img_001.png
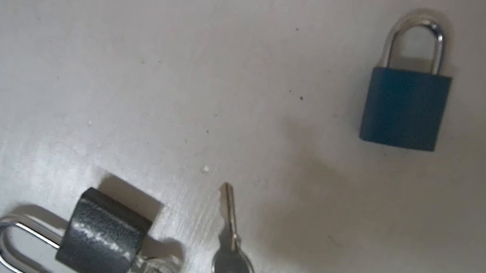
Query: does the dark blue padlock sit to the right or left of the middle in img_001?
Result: right
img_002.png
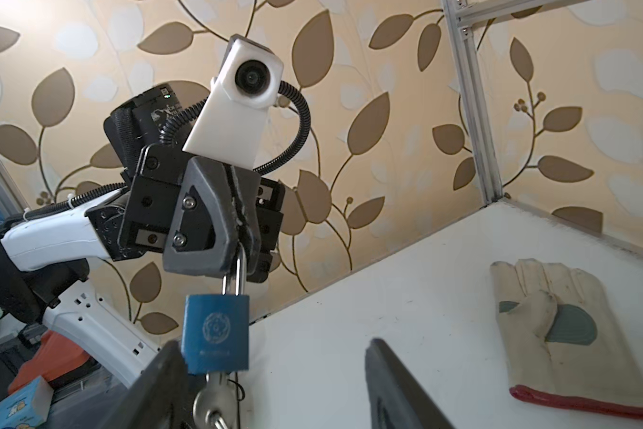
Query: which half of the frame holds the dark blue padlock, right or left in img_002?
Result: left
